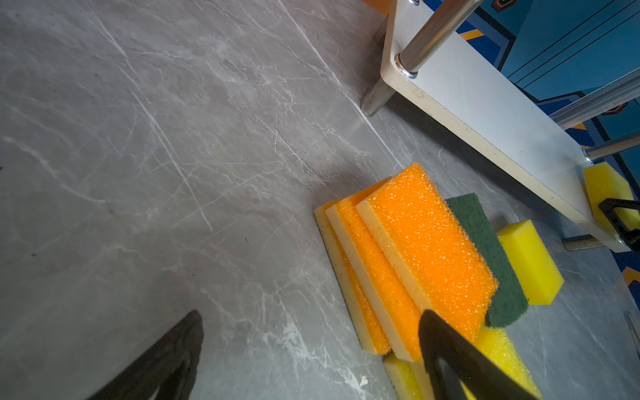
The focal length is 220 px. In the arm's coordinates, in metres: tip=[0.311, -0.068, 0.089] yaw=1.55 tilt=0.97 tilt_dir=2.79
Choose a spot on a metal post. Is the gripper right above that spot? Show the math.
Metal post: pixel (430, 43)
Going straight down, the gripper lands at: (261, 318)
Error right in the image ≈ 0.114 m
Error up in the image ≈ 0.214 m
Image right, in the arm's axes = (cos(yaw), sin(yaw)) = (cos(1.55), sin(1.55)) = (0.021, 1.000)
Image up, in the arm's axes = (-sin(yaw), cos(yaw)) = (-1.000, 0.021)
Move = error right * image right + error up * image up = 0.114 * (0.021, 1.000) + 0.214 * (-1.000, 0.021) = (-0.212, 0.118) m
Goal = tip + move = (0.311, -0.068) + (-0.212, 0.118) = (0.099, 0.050) m
Distance to move = sqrt((-0.212)^2 + 0.118^2) = 0.243 m
Lined up (within 0.02 m)? 0.243 >= 0.02, so no
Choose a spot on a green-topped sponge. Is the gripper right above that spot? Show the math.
Green-topped sponge: pixel (510, 303)
Going straight down, the gripper lands at: (261, 318)
Error right in the image ≈ 0.211 m
Error up in the image ≈ 0.007 m
Image right, in the arm's axes = (cos(yaw), sin(yaw)) = (cos(1.55), sin(1.55)) = (0.021, 1.000)
Image up, in the arm's axes = (-sin(yaw), cos(yaw)) = (-1.000, 0.021)
Move = error right * image right + error up * image up = 0.211 * (0.021, 1.000) + 0.007 * (-1.000, 0.021) = (-0.003, 0.211) m
Goal = tip + move = (0.311, -0.068) + (-0.003, 0.211) = (0.308, 0.143) m
Distance to move = sqrt((-0.003)^2 + 0.211^2) = 0.211 m
Lined up (within 0.02 m)? 0.211 >= 0.02, so no
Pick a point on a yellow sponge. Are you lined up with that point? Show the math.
Yellow sponge: pixel (538, 275)
Going straight down, the gripper lands at: (261, 318)
Error right in the image ≈ 0.334 m
Error up in the image ≈ 0.036 m
Image right, in the arm's axes = (cos(yaw), sin(yaw)) = (cos(1.55), sin(1.55)) = (0.021, 1.000)
Image up, in the arm's axes = (-sin(yaw), cos(yaw)) = (-1.000, 0.021)
Move = error right * image right + error up * image up = 0.334 * (0.021, 1.000) + 0.036 * (-1.000, 0.021) = (-0.029, 0.335) m
Goal = tip + move = (0.311, -0.068) + (-0.029, 0.335) = (0.282, 0.267) m
Distance to move = sqrt((-0.029)^2 + 0.335^2) = 0.336 m
Lined up (within 0.02 m)? 0.336 >= 0.02, so no
